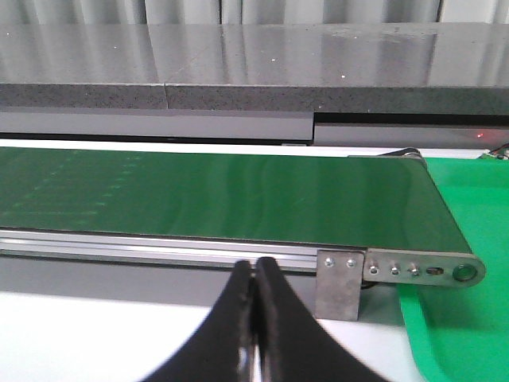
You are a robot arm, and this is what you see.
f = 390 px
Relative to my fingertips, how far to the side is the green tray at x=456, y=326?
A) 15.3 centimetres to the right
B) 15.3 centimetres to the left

A) 15.3 centimetres to the right

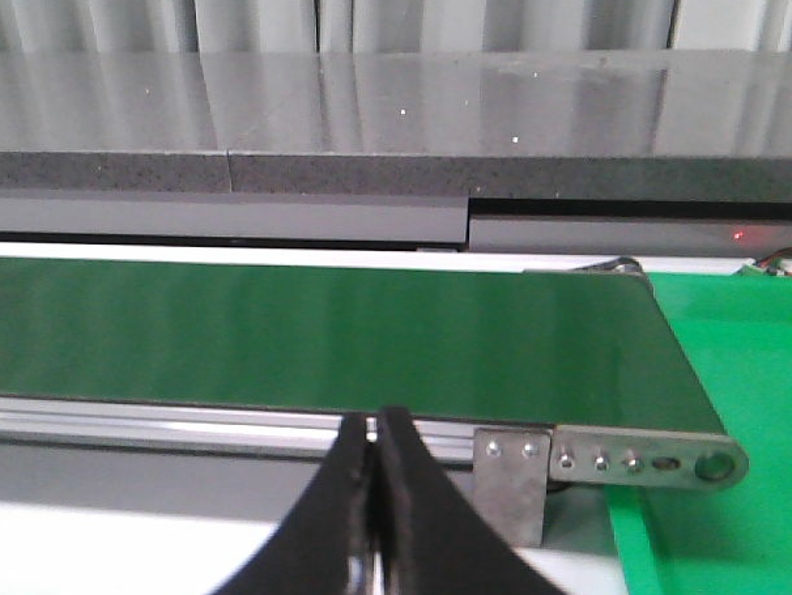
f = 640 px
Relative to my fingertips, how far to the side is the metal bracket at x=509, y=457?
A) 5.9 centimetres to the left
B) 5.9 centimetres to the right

B) 5.9 centimetres to the right

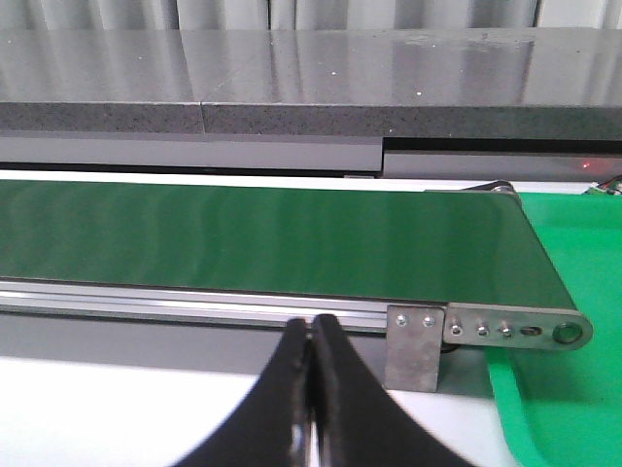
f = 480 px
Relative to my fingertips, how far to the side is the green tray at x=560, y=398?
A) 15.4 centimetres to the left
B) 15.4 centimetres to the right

B) 15.4 centimetres to the right

